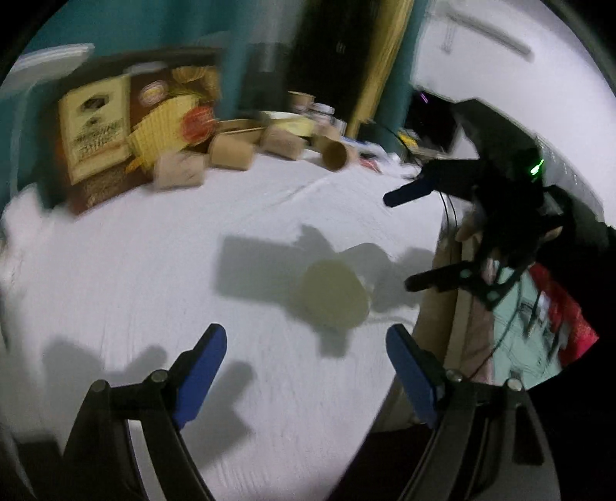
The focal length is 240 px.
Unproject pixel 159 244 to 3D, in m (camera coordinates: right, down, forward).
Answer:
(-0.186, -0.024, 0.261)

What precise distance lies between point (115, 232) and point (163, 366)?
219 mm

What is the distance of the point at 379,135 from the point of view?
1063mm

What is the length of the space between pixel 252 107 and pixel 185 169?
3.741 feet

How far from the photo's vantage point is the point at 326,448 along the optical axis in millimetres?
146

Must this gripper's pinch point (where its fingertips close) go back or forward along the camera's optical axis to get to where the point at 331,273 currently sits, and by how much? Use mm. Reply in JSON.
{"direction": "forward", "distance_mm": 72}

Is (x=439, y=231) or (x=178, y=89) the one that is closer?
(x=178, y=89)

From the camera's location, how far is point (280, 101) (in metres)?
1.12

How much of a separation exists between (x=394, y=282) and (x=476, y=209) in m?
0.16

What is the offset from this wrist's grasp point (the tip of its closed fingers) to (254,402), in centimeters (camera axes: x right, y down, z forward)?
(-4.1, 7.7, 3.4)

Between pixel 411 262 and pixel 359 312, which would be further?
pixel 411 262

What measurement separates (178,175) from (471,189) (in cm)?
40.6

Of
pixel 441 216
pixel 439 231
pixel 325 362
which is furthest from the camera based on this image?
pixel 441 216

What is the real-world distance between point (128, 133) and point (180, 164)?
12.1cm

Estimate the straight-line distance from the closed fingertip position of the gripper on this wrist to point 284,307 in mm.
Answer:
111

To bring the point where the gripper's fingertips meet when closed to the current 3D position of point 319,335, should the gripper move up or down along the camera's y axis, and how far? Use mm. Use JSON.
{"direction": "down", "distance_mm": 36}

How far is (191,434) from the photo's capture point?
130 millimetres

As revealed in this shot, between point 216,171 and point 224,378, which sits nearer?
point 224,378

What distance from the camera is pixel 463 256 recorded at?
155.5 cm

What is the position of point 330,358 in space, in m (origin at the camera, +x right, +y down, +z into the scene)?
(0.024, 0.089, 0.208)

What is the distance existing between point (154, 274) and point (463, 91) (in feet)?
7.80

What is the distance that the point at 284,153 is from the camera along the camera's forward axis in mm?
507

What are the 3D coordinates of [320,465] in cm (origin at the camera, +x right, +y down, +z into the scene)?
(1.2, 15.7, 13.4)

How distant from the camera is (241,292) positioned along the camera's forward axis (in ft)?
0.79

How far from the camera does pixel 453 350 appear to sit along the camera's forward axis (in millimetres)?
893

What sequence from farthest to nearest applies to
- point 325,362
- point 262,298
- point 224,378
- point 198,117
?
point 198,117, point 262,298, point 325,362, point 224,378

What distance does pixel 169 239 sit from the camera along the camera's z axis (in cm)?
27.1
